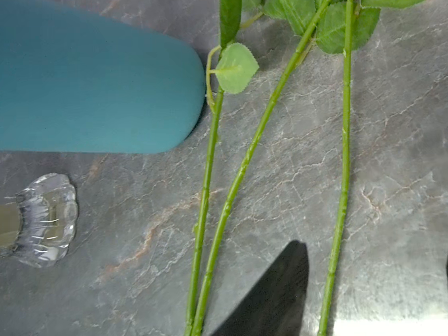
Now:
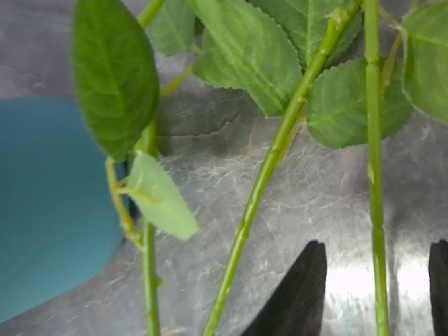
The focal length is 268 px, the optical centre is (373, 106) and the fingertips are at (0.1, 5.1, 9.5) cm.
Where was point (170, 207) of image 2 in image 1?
[241, 69]
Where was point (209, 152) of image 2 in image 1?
[258, 68]
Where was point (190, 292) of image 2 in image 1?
[230, 161]
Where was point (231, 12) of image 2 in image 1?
out of view
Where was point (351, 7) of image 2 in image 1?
out of view
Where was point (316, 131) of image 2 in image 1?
[320, 43]
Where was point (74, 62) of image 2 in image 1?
out of view
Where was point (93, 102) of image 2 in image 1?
[222, 9]
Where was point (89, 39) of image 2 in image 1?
out of view
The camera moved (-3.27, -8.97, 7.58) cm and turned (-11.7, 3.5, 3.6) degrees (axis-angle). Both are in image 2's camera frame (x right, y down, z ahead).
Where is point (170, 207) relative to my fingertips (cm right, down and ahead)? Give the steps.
Same point in image 1: (241, 69)
Lens distortion: small
Corrected for the turn = (241, 69) rotated by (11.7, -3.5, -3.6) degrees = (209, 18)
Shift in y = 18 − 207 = -189 px
Pixels from centre = 18 − 106 = -88 px
Depth = (focal length × move down − pixels from centre × move ahead) / shift = (268 × (-8.97) − (-88) × 7.58) / (-189) = (-2403.96 − (-667.04)) / (-189) = -1736.92 / (-189) = 9.2 cm
Right of the camera ≈ -7.0 cm
Down from the camera ≈ 3.2 cm
Offset = (right, down, depth) − fingertips = (-7.0, 3.2, 9.2) − (0.1, 5.1, 9.5) = (-7.1, -1.9, -0.3) cm
Would closing now pinch that exact spot? no
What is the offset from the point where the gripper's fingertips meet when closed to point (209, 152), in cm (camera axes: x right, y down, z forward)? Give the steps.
Same point in image 1: (258, 68)
Lens distortion: small
Corrected for the turn = (258, 68) rotated by (11.7, -3.5, -3.6) degrees = (227, 16)
Shift in y = 16 − 152 = -136 px
Pixels from centre = 16 − 106 = -90 px
Depth = (focal length × move down − pixels from centre × move ahead) / shift = (268 × (-8.97) − (-90) × 7.58) / (-136) = (-2403.96 − (-682.2)) / (-136) = -1721.76 / (-136) = 12.7 cm
Right of the camera ≈ -7.9 cm
Down from the camera ≈ 2.0 cm
Offset = (right, down, depth) − fingertips = (-7.9, 2.0, 12.7) − (0.1, 5.1, 9.5) = (-8.0, -3.1, 3.2) cm
Would closing now pinch that exact spot? no
